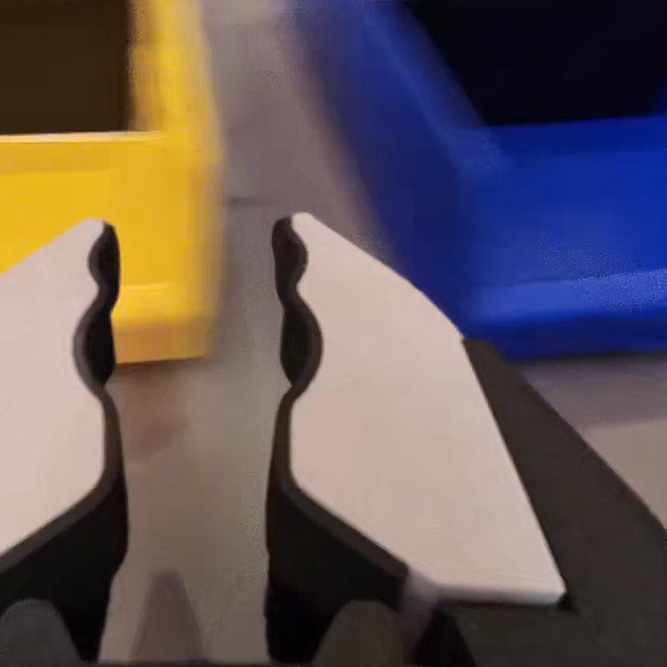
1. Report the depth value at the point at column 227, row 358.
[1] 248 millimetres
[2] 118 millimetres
[1] 248 millimetres
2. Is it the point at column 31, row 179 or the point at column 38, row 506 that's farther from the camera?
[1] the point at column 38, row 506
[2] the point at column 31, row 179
[2] the point at column 31, row 179
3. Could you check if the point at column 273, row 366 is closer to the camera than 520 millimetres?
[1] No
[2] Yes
[2] Yes
